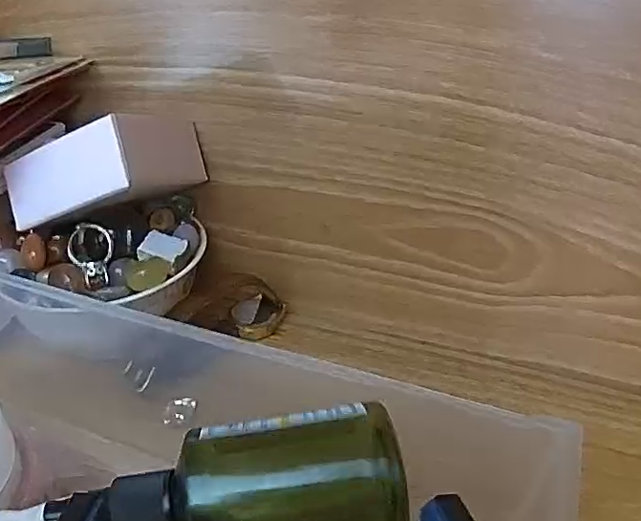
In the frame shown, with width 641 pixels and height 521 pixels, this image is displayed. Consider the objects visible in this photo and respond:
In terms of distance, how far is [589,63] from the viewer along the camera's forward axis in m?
0.23

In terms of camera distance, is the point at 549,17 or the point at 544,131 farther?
the point at 544,131

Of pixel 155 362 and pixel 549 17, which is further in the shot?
pixel 549 17

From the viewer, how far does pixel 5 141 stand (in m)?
0.24

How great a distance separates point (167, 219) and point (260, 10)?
11.1cm

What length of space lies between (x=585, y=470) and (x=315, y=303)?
167 mm

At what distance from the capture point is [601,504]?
0.23m

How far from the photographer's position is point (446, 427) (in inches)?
6.75

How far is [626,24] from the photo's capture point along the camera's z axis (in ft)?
0.72

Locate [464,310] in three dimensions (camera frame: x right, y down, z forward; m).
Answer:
(0.076, 0.024, 0.304)

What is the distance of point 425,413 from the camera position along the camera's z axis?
0.17 meters

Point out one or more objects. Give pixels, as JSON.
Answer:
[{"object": "clear bin", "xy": [511, 452]}]

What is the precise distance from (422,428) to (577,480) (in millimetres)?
52

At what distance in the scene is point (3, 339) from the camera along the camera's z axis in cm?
24.9

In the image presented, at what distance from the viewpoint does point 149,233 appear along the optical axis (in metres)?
0.27

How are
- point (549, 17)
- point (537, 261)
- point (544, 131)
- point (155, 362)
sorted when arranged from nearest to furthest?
point (155, 362), point (549, 17), point (544, 131), point (537, 261)

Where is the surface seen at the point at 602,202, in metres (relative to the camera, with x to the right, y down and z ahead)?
(0.134, -0.032, 0.259)

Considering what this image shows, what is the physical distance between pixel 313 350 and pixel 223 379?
0.399 ft
